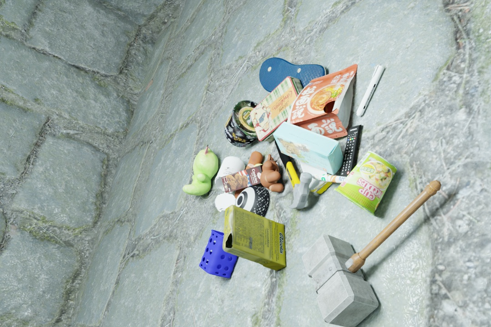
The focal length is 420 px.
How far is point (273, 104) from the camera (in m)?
1.24
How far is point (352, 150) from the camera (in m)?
0.98
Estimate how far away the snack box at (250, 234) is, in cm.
102.9
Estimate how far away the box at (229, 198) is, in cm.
136.1
